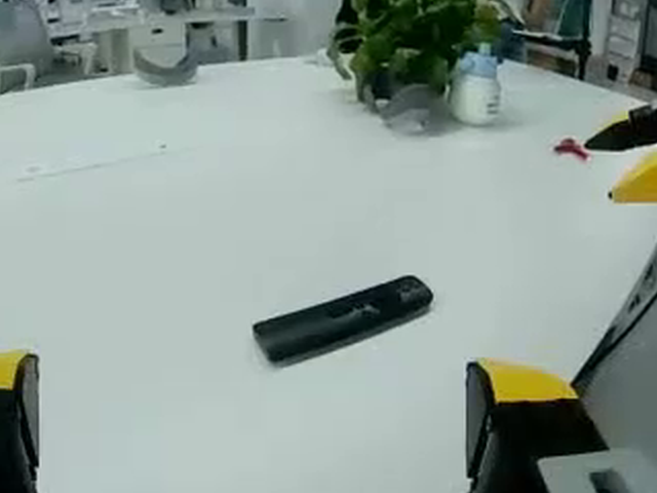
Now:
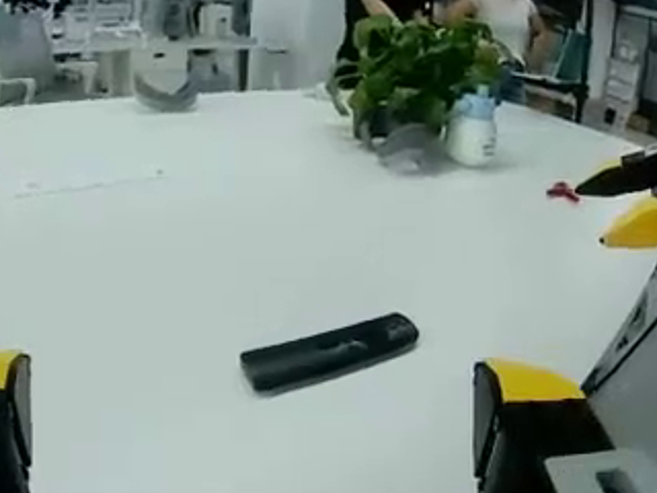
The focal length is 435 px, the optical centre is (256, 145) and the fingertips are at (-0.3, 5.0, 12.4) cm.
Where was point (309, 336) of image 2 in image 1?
[321, 303]
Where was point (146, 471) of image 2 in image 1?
[157, 455]
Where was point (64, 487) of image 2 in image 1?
[75, 480]
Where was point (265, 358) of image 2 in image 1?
[277, 328]
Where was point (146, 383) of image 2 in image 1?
[155, 363]
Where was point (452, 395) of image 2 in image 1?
[457, 374]
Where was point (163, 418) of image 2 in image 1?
[173, 398]
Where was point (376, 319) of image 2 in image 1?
[389, 282]
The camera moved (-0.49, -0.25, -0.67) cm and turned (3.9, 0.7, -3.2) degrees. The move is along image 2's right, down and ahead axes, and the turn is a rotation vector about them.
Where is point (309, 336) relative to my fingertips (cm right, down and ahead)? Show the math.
In image 1: (321, 303)
Lens distortion: too large to triangulate
Estimated depth ≈ 32.3 cm
Right of the camera ≈ 4.2 cm
Down from the camera ≈ 15.3 cm
From the fingertips = (right, down, depth) - fingertips = (4.2, 15.3, 32.3) - (-0.3, 5.0, 12.4) = (4.5, 10.3, 19.9) cm
Between the fingers? no
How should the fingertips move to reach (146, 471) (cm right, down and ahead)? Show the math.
In image 1: (157, 455)
Lens distortion: too large to triangulate
Estimated depth ≈ 20.7 cm
Right of the camera ≈ -6.8 cm
Down from the camera ≈ 20.2 cm
From the fingertips = (right, down, depth) - fingertips = (-6.8, 20.2, 20.7) - (-0.3, 5.0, 12.4) = (-6.5, 15.2, 8.3) cm
Between the fingers? no
